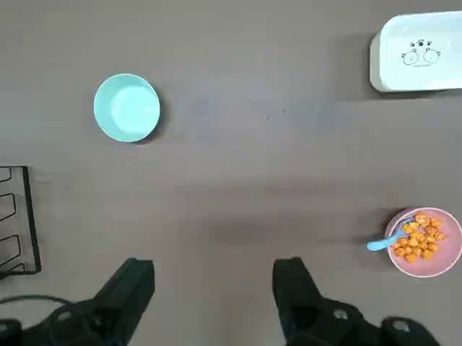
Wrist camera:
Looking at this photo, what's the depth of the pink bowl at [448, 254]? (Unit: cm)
Approx. 51.8 centimetres.
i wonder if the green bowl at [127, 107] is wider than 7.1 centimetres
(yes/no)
Yes.
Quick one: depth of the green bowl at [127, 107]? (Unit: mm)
Approx. 535 millimetres.
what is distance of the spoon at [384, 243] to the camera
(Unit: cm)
Approx. 49.5 centimetres.
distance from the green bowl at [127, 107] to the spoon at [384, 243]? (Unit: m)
Approx. 0.537 metres.
